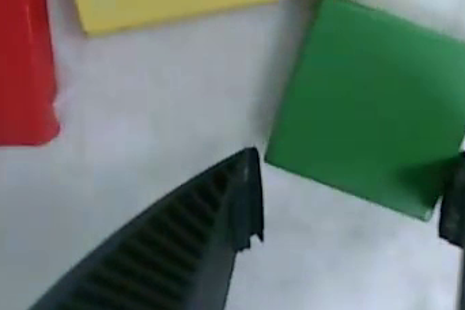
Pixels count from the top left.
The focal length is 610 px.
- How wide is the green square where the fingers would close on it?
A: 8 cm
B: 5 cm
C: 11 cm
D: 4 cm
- D
